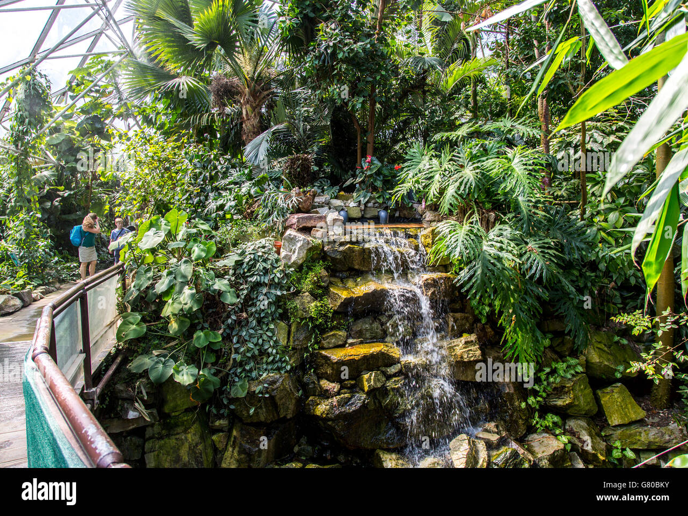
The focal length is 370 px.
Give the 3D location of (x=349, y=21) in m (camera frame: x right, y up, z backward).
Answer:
(0.10, 4.32, -6.75)

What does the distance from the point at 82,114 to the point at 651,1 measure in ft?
35.3

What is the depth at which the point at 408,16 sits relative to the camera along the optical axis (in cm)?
801

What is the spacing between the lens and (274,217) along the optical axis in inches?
237

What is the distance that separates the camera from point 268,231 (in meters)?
6.04

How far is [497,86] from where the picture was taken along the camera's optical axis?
356 inches

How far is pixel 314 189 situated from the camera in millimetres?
6533

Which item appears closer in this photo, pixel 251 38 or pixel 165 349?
pixel 165 349

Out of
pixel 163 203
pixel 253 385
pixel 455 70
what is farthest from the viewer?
pixel 455 70

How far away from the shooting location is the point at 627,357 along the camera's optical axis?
4.95 m

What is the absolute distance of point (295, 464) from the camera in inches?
166

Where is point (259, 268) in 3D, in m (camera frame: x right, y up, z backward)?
(-1.09, -0.14, -4.81)

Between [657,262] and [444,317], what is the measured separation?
456 centimetres

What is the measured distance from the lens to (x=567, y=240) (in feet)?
16.1

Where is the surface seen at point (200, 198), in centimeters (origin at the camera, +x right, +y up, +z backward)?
(-256, 105, -659)

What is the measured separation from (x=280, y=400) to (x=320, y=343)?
2.76 feet

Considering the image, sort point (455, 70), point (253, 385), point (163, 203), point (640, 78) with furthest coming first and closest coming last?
point (455, 70), point (163, 203), point (253, 385), point (640, 78)

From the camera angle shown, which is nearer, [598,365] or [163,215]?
[598,365]

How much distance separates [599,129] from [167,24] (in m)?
7.35

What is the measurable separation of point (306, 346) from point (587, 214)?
427 centimetres

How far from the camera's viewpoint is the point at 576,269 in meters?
4.95

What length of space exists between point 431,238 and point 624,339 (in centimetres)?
289

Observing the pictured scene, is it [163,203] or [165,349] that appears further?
[163,203]
